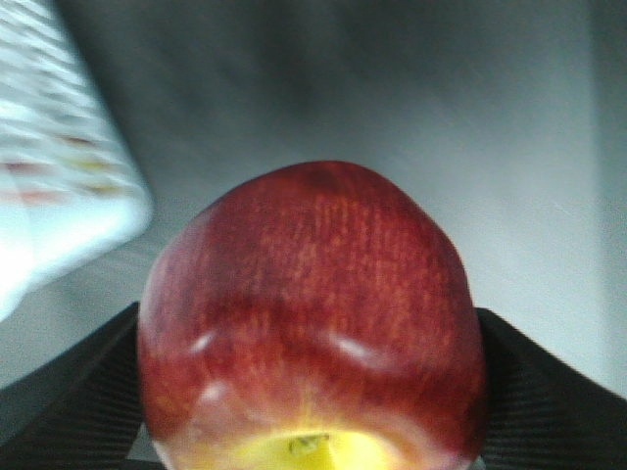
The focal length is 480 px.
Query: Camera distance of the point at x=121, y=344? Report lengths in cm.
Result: 9.8cm.
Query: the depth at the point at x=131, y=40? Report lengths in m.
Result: The depth is 0.345m.
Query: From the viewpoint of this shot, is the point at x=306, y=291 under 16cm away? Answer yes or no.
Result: Yes.
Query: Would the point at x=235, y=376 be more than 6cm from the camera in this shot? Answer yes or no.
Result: Yes.
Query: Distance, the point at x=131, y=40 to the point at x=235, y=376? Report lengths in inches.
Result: About 12.7in.
